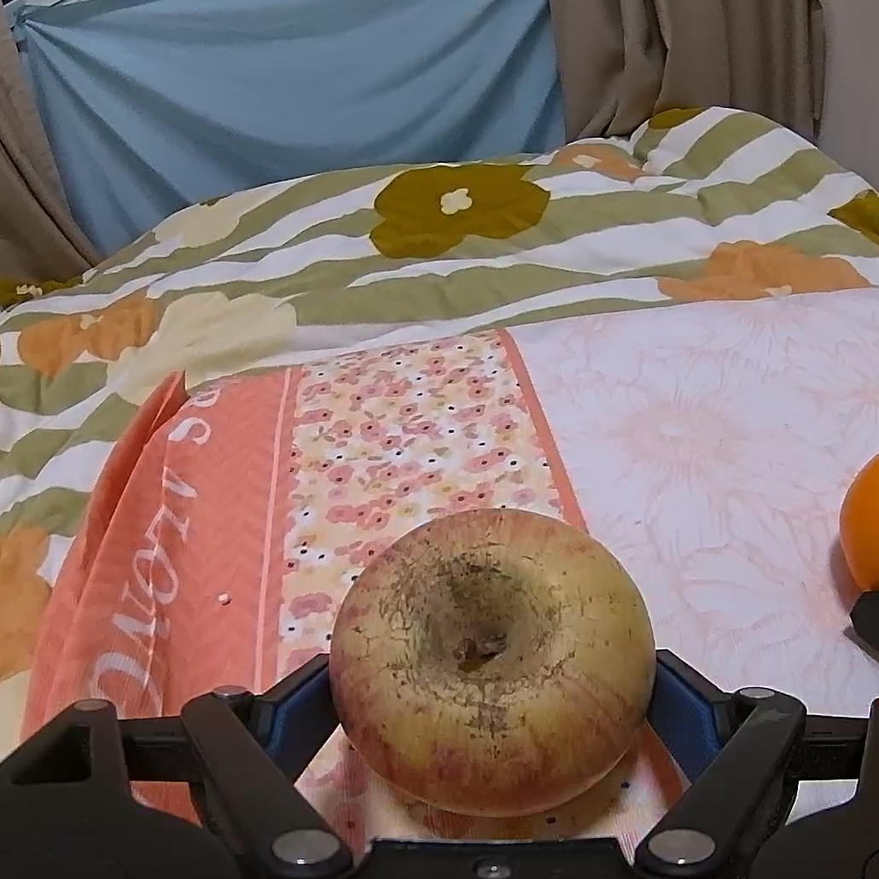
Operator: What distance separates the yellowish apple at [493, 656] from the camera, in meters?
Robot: 0.121
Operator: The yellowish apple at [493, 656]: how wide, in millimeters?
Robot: 65
